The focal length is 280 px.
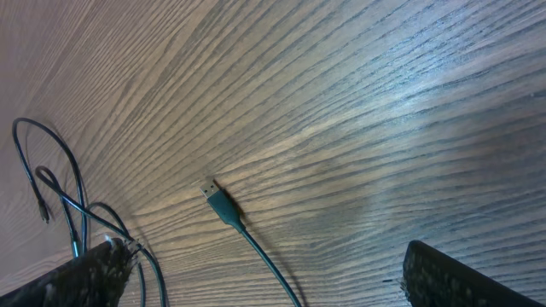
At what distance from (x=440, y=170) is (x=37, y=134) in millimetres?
498

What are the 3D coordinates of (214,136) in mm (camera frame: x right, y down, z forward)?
(-45, -12, 220)

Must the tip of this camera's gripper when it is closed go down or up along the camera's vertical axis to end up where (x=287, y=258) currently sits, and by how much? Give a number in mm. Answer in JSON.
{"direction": "down", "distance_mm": 43}

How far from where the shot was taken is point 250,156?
0.205 m

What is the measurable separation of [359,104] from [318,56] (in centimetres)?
3.9

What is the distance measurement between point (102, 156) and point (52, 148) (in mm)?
128

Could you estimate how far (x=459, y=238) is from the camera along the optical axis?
0.143 metres

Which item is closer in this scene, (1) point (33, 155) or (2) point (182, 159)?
(2) point (182, 159)

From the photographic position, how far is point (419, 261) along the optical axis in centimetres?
8.7

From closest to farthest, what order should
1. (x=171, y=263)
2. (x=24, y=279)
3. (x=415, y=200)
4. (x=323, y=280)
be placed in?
(x=415, y=200), (x=323, y=280), (x=171, y=263), (x=24, y=279)

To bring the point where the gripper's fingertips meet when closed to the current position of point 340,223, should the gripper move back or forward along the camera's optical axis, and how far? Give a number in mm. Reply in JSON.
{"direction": "forward", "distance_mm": 81}

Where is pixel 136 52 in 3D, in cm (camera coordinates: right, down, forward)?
(-12.5, -9.3, 25.6)

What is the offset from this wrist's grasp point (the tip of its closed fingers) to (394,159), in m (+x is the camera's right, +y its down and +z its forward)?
(0.069, -0.031, 0.059)

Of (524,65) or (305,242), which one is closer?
(524,65)

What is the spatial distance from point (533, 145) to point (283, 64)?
0.443ft

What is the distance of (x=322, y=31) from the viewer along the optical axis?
16.5cm

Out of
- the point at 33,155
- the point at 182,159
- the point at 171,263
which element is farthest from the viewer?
the point at 33,155

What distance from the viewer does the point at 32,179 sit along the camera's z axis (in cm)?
42.7

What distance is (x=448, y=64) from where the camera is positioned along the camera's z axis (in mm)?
135

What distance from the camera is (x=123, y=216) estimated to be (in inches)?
12.09

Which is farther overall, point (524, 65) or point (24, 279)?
point (24, 279)

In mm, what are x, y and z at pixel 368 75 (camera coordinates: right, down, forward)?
(55, -43, 155)

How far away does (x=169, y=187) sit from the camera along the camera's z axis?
0.847 ft

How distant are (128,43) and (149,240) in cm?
19.8

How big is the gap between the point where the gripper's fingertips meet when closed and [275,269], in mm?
120

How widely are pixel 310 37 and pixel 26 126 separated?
460 millimetres

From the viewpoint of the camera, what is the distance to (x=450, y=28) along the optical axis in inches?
5.22
